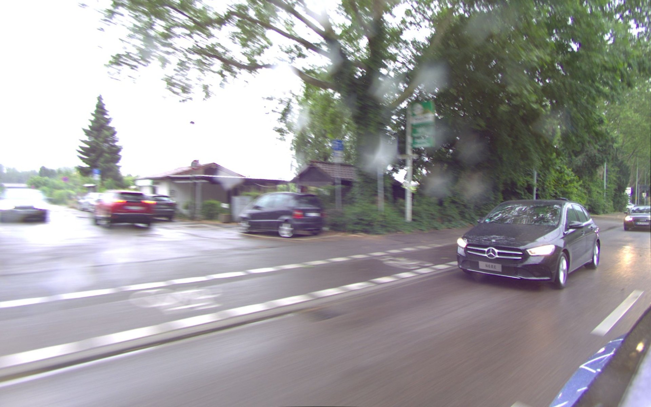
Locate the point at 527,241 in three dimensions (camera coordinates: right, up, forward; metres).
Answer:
(3.53, -0.70, 5.75)

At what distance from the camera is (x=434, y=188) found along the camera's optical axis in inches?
653

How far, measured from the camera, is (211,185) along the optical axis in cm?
2766

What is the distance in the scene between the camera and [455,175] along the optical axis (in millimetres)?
16935

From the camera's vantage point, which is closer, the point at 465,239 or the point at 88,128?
the point at 465,239

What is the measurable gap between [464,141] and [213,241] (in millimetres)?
14400

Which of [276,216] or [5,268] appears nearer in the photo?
[5,268]

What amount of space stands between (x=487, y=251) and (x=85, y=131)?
118 ft

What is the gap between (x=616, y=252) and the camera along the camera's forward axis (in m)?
9.62

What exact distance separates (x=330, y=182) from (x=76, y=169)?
2702cm

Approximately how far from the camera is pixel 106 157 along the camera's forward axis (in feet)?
103

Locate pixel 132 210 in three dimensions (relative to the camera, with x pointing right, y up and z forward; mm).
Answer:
(-7517, -427, 13437)

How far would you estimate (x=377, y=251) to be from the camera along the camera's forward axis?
28.5ft

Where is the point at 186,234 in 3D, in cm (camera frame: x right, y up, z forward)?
(-439, -111, 1102)

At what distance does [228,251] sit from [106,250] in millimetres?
2629

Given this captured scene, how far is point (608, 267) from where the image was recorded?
24.4 ft

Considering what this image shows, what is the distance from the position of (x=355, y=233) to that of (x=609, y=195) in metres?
43.9

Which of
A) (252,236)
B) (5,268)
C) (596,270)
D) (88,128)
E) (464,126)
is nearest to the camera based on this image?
(5,268)

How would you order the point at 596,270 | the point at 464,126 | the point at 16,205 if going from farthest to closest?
the point at 464,126 → the point at 16,205 → the point at 596,270

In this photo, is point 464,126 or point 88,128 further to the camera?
point 88,128

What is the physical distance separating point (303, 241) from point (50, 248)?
5.91 metres

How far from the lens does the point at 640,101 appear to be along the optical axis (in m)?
36.7

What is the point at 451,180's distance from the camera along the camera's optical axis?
55.0ft
